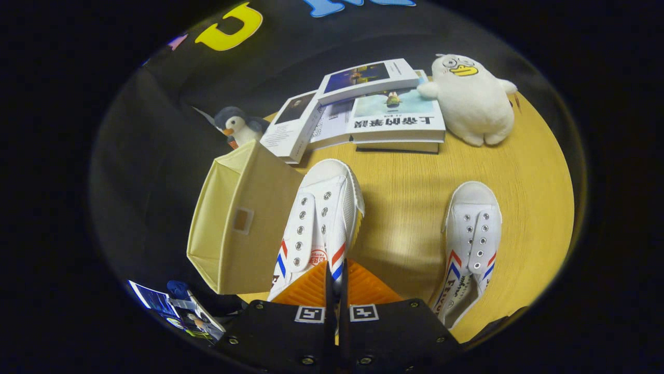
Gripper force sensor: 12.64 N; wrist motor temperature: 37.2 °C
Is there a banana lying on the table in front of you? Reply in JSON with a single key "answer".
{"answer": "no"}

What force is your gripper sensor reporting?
My gripper force sensor reads 12.64 N.

how far away is the small penguin plush at pixel (x=237, y=126) from the camera in this shot
Round it. Say it as you would aloud.
seventeen inches

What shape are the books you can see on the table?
The books are rectangular.

What's the z-distance of the pale yellow fabric storage box at pixel (x=235, y=221) from the camera? Round it. Say it as you would aloud.
eight inches

How far away from the viewer does pixel (x=382, y=73) sit? Round it. Say it as you would aloud.
eleven inches

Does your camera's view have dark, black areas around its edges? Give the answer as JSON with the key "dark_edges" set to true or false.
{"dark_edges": true}

